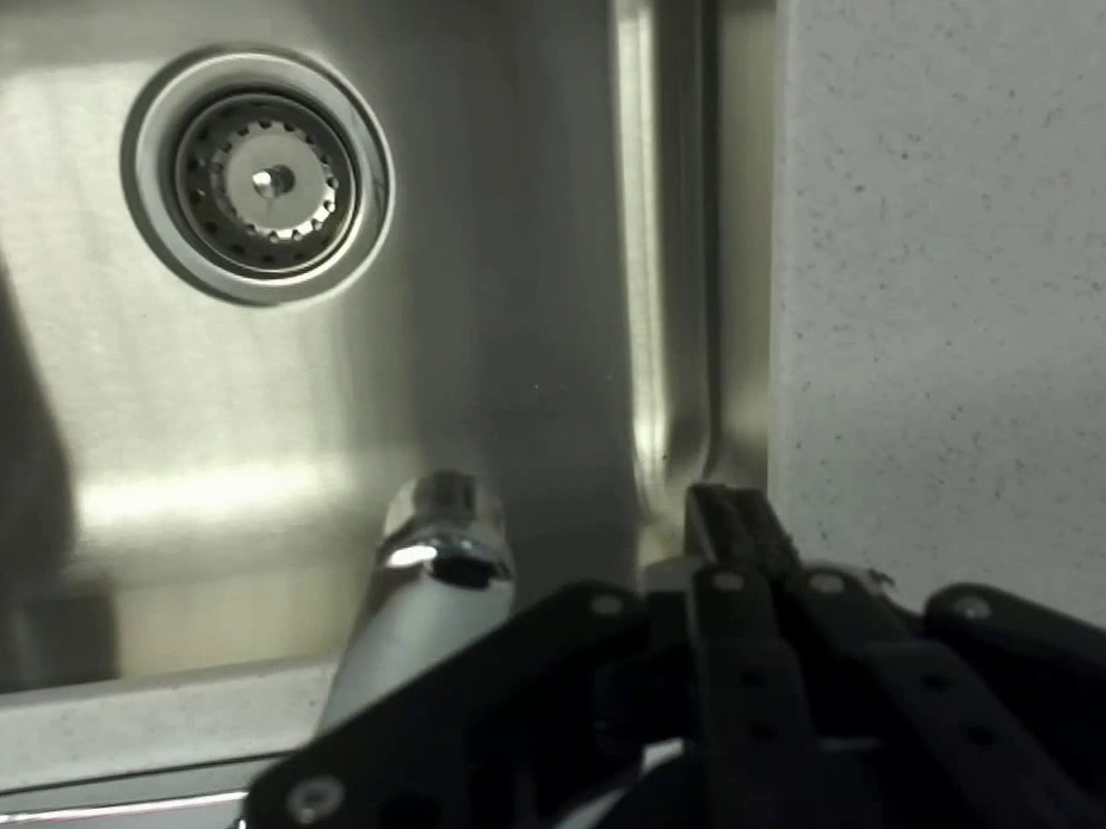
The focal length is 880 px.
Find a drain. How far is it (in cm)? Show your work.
Location: (252, 156)
Opposite edges: (124, 177), (387, 177)
Apparent size = 387 − 124 = 263 px
True size ≈ 11.9 cm
Distance = focal length × true size / apparent size = 880 × 11.9 / 263 = 39.8 cm
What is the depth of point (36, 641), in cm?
41.9
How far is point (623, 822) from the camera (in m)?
0.09
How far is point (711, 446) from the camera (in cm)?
43.3
